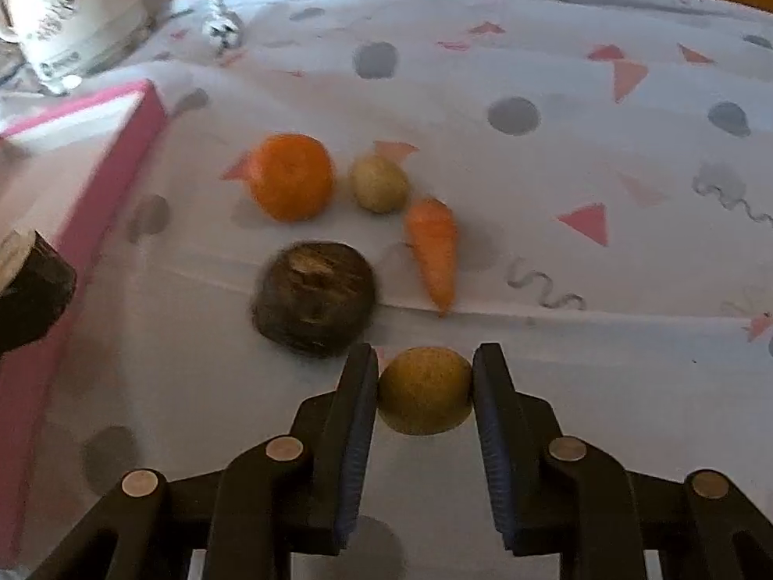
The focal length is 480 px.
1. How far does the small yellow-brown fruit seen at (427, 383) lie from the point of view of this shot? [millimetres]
115 millimetres
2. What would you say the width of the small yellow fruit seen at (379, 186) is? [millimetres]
26 millimetres
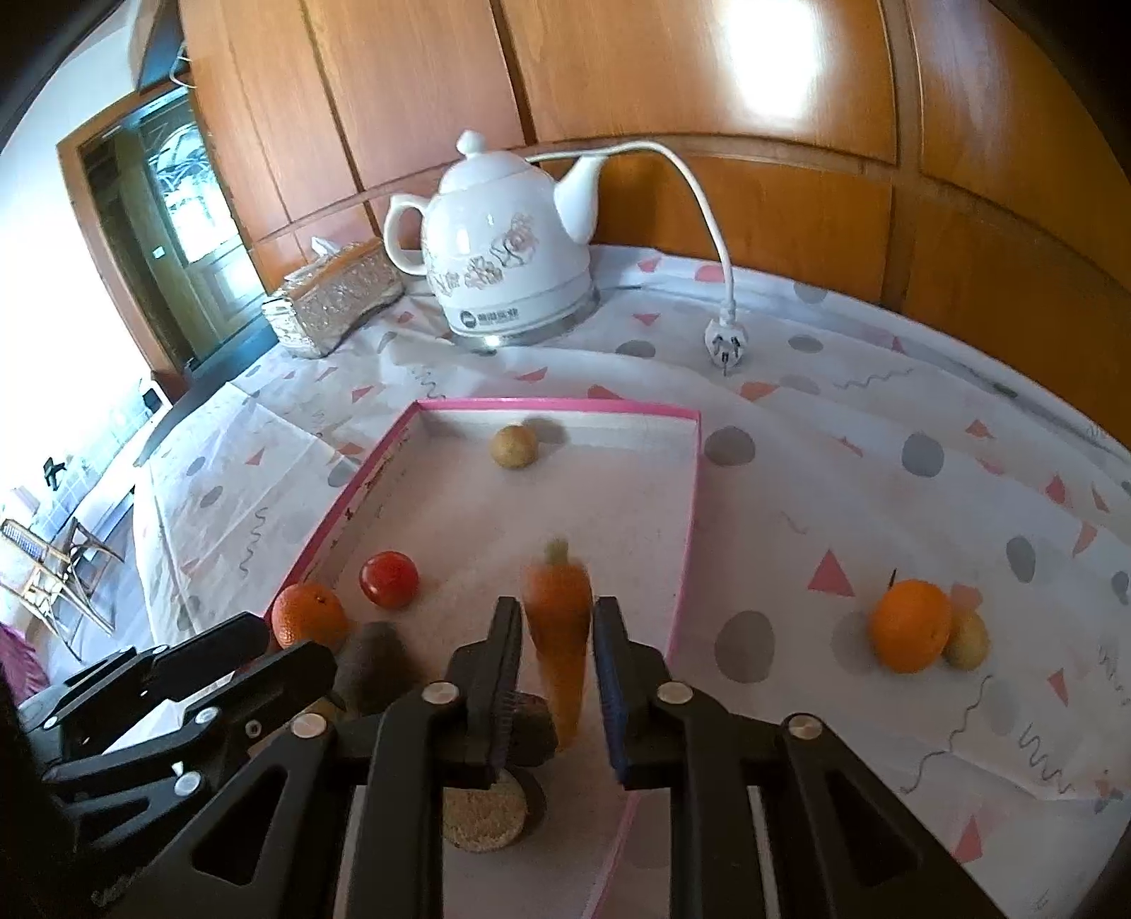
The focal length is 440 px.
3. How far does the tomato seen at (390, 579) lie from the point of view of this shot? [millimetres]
193 millimetres
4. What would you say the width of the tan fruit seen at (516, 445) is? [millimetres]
27 millimetres
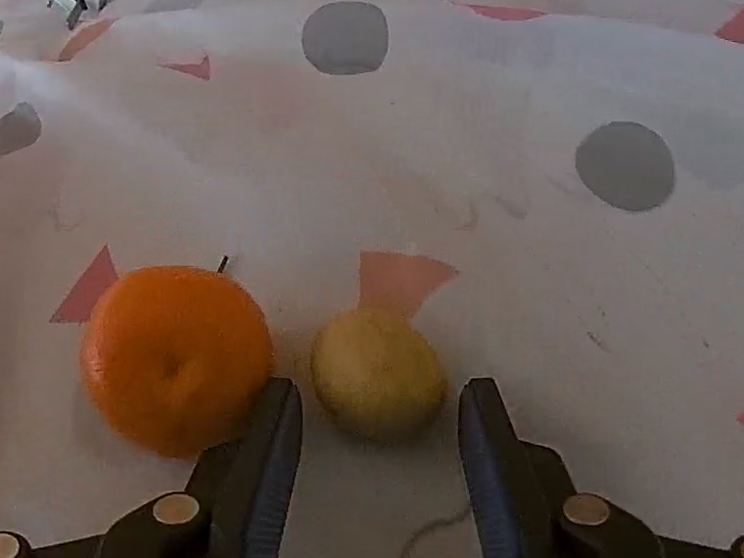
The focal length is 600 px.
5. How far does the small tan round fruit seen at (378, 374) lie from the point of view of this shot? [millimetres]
114 millimetres
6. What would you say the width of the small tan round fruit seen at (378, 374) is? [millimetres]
28 millimetres
